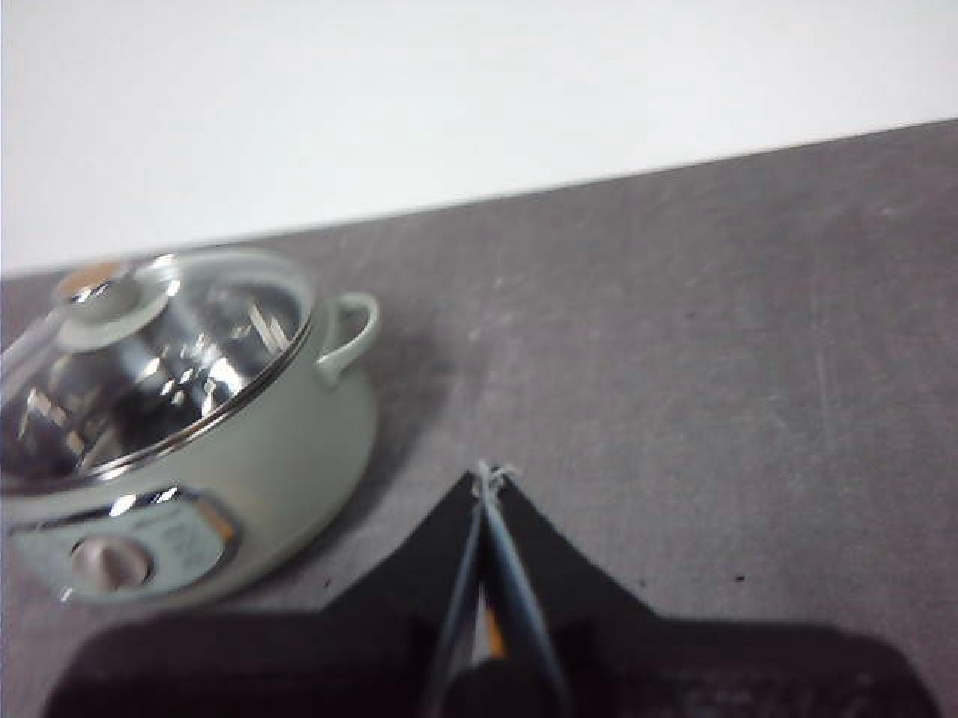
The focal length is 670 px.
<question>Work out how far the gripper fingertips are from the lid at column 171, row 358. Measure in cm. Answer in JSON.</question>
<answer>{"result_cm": 44.8}</answer>
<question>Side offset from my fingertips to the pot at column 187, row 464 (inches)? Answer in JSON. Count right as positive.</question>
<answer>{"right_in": -6.3}</answer>
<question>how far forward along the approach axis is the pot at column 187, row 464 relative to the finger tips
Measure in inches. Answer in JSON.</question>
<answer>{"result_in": 7.8}</answer>
